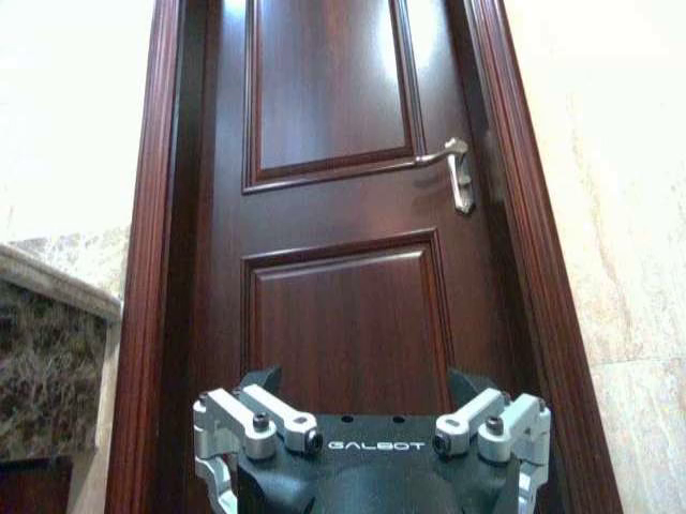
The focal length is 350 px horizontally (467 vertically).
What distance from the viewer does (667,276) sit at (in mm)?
602

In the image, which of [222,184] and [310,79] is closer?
[222,184]

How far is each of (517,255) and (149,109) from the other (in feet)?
2.630

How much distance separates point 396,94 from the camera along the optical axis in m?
0.864

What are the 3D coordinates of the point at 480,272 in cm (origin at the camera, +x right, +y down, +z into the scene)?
(27.8, 2.0, 72.8)

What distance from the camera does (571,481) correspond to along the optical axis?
523 millimetres

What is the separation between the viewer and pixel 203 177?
2.782 feet

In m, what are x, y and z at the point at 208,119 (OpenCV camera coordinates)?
(-0.360, -0.272, 0.893)

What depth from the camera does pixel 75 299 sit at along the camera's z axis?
0.550m

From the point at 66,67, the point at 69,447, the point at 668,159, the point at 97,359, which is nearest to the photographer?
the point at 69,447

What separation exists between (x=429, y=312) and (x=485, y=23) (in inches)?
19.49

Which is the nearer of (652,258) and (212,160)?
(652,258)

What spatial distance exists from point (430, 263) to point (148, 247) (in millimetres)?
572

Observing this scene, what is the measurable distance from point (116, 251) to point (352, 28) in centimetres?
69.9

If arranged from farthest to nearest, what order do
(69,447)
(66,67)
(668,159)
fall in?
(66,67), (668,159), (69,447)

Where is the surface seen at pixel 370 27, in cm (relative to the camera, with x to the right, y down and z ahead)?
(5.9, -46.7, 92.7)

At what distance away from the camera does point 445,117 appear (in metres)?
0.833

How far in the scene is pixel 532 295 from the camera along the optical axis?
0.604 m

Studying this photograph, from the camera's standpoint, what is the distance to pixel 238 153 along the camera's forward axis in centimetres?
85.8

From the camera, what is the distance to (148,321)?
0.641 metres

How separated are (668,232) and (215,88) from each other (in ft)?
3.343

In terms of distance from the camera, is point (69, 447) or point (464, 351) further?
point (464, 351)

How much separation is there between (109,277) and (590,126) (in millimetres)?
972
